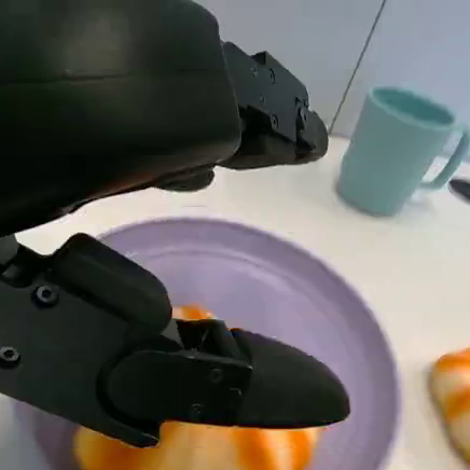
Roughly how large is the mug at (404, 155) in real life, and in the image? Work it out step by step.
Actual size ≈ 10.2 cm
Endpoints: (380, 215), (427, 99)
Apparent size = sqrt((427 - 380)^2 + (215 - 99)^2) = 125 px
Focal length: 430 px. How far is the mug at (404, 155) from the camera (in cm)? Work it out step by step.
Distance from the camera = focal length * actual size / apparent size = 430 * 10.2 / 125 = 35.1 cm
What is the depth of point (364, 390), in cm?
22.2
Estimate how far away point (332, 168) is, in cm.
41.5
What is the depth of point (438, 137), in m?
0.324
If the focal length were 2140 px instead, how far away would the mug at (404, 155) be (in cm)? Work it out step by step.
Distance from the camera = focal length * actual size / apparent size = 2140 * 10.2 / 125 = 174.6 cm
